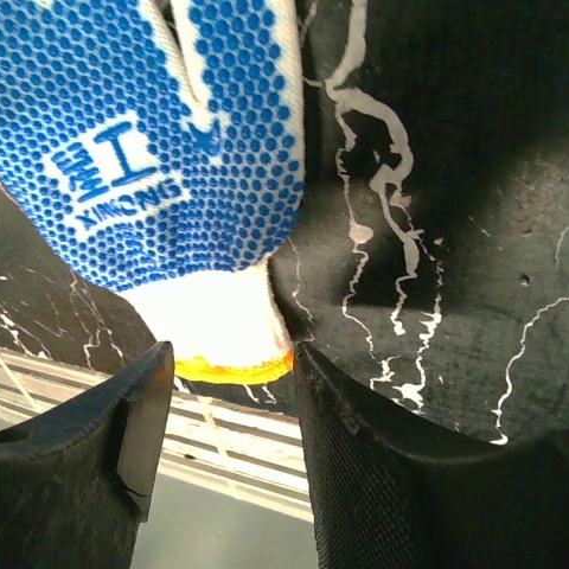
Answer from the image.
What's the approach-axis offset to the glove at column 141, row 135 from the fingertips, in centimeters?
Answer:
4.3 cm.
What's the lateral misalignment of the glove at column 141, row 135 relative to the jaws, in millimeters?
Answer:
Left by 28 mm.
